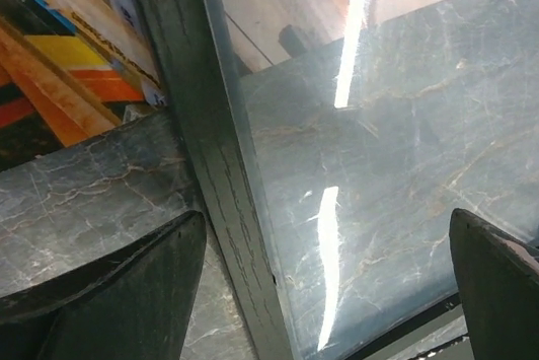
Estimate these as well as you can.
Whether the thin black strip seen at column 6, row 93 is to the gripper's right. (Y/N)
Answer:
N.
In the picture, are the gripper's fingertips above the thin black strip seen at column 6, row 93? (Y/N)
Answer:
N.
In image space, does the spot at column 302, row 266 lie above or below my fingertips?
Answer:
Below.
